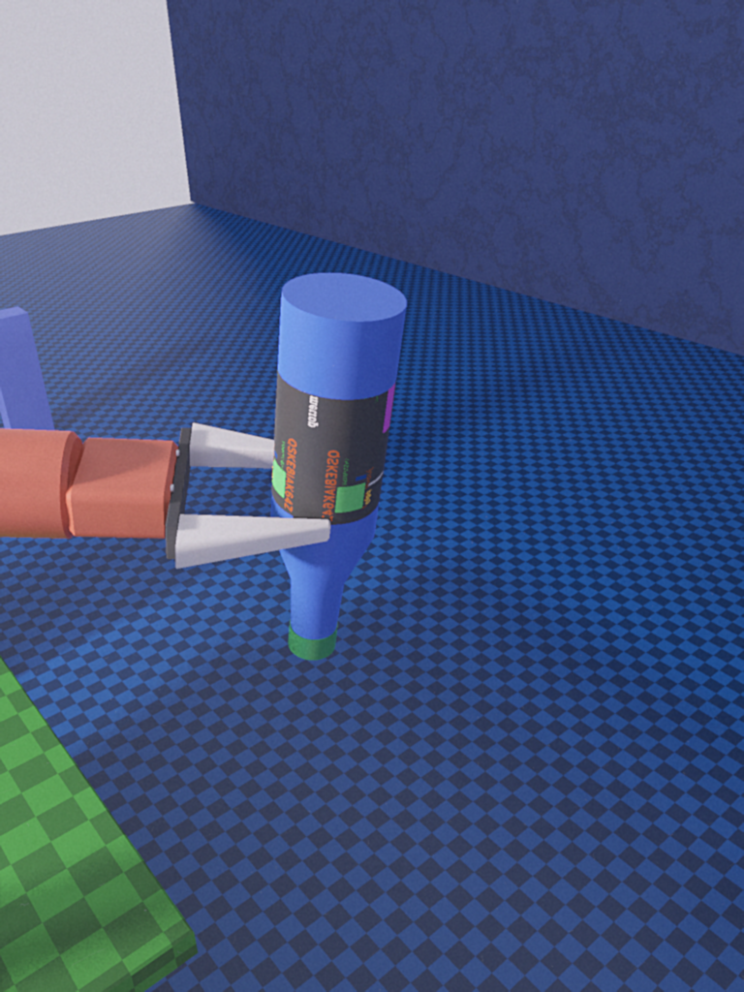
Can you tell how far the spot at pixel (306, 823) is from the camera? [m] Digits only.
1.42

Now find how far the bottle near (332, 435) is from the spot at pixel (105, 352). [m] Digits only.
3.18

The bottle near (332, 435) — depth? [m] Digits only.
0.42

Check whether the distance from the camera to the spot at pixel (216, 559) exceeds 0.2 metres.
Yes

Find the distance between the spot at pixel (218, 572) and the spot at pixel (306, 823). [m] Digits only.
0.78

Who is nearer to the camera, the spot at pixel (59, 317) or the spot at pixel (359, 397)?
spot at pixel (359, 397)

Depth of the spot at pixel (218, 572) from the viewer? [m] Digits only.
2.06

